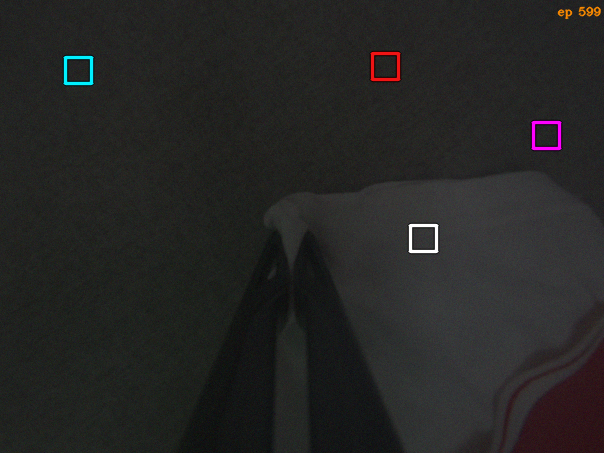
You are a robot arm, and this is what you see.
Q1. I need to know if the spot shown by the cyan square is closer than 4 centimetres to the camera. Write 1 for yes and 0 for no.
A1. 0

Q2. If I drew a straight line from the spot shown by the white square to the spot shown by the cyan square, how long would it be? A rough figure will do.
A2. 14 centimetres

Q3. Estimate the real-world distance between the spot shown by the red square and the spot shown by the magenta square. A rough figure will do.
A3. 7 centimetres

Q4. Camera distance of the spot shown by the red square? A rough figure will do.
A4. 11 centimetres

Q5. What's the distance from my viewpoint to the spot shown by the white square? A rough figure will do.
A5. 11 centimetres

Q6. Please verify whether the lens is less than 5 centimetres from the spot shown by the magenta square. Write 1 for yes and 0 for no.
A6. 0

